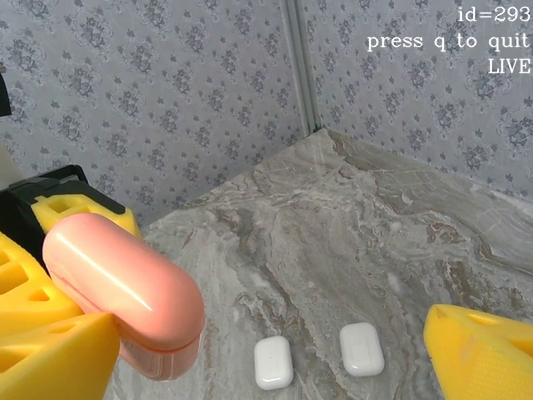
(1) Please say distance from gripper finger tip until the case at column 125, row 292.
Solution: 0.042m
